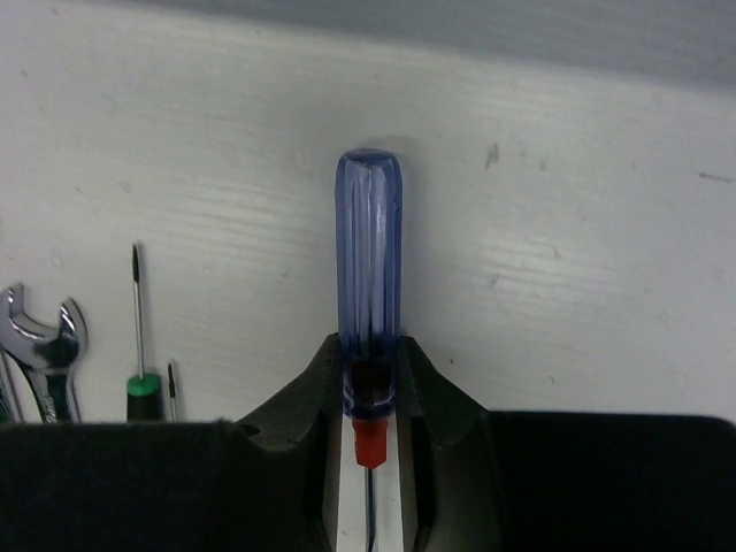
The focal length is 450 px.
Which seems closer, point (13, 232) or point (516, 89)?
point (516, 89)

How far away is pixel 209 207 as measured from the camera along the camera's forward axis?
0.454 ft

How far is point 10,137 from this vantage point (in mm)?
135

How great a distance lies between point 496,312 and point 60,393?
159mm

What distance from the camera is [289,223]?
0.14 meters

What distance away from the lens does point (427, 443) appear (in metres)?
0.08

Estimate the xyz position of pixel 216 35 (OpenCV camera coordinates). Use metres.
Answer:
(-0.043, -0.066, 0.121)

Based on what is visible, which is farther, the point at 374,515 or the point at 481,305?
the point at 374,515

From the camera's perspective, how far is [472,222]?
13.5 centimetres

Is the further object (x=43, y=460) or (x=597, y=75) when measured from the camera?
(x=597, y=75)

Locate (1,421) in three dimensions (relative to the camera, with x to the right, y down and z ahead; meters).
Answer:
(-0.141, 0.054, 0.169)

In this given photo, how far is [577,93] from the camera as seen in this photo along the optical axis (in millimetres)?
121

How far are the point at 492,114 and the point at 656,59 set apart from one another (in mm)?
43

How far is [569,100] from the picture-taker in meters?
0.12

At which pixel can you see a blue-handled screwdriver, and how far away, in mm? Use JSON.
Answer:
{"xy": [368, 263], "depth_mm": 122}

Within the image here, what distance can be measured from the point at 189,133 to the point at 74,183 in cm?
4.2

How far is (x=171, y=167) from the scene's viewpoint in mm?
135

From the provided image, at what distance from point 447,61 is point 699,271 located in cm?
9.8
